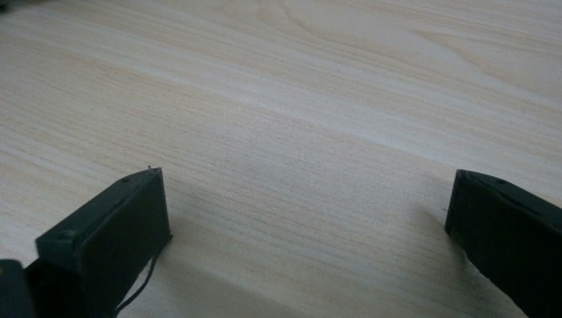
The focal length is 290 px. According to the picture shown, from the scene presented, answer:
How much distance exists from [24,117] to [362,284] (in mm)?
145

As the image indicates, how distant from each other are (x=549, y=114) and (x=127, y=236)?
0.158 meters

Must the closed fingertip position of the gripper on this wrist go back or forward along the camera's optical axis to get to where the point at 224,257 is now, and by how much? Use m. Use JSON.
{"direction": "back", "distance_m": 0.020}

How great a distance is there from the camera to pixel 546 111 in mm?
118

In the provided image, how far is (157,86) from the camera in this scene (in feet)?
0.409

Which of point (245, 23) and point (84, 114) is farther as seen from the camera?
point (245, 23)

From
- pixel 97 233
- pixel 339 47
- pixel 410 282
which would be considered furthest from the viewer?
pixel 339 47

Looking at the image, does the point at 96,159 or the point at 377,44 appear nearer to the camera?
the point at 96,159

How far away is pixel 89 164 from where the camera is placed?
0.353 ft

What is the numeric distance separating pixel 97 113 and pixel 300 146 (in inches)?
3.34

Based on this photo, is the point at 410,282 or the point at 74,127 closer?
the point at 410,282

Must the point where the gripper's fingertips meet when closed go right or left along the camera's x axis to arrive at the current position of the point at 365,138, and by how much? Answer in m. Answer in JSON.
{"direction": "right", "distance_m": 0.024}

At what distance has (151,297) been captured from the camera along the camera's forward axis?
8.7 centimetres

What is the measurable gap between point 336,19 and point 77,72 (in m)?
0.124

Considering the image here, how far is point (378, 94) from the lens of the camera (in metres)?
0.122

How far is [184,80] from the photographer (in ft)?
0.414

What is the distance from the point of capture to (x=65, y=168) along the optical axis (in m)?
0.107

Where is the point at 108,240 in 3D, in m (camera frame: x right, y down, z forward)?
(-0.036, 0.017, 0.060)

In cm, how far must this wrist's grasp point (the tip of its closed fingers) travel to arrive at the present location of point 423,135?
5.0

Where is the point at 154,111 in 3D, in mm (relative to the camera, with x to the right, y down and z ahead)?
(-52, -19, 119)

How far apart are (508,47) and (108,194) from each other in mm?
173

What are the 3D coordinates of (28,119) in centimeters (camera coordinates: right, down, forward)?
(-10.3, -1.6, 11.7)

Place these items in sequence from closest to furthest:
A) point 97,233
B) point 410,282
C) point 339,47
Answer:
point 97,233 → point 410,282 → point 339,47

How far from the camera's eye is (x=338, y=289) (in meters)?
0.088

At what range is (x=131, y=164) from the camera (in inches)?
4.23

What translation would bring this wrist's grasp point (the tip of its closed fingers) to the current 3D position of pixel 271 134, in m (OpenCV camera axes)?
(-0.013, -0.016, 0.001)

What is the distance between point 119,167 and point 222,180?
39mm
